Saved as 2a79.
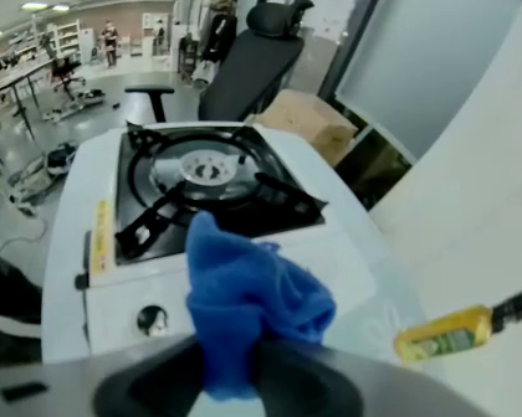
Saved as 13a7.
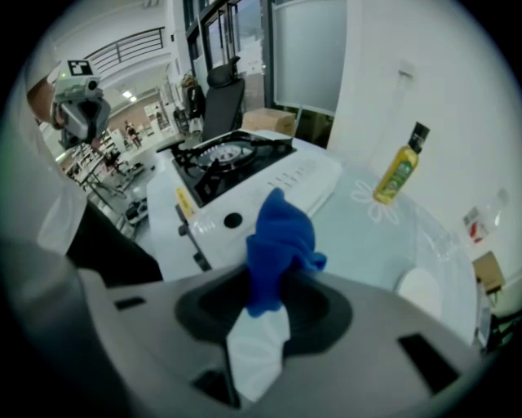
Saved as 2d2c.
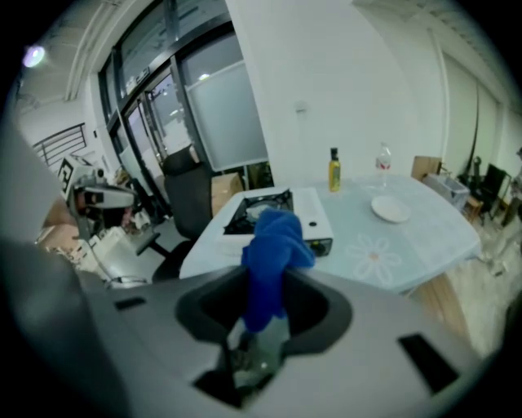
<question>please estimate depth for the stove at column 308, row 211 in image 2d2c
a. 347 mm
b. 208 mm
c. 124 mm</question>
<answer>a</answer>
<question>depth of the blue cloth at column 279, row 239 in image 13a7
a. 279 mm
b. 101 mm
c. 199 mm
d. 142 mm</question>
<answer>b</answer>
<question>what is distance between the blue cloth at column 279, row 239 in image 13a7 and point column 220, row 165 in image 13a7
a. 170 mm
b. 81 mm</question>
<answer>a</answer>
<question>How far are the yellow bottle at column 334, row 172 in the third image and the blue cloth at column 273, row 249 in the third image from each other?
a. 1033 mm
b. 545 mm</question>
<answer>b</answer>
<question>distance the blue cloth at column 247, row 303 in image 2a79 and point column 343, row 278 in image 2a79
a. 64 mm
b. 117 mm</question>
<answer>b</answer>
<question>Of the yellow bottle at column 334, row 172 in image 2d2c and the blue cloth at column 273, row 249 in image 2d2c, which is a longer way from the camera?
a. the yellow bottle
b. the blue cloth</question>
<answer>a</answer>
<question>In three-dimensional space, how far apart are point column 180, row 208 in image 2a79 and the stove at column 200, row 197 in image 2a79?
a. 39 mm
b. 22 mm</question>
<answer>b</answer>
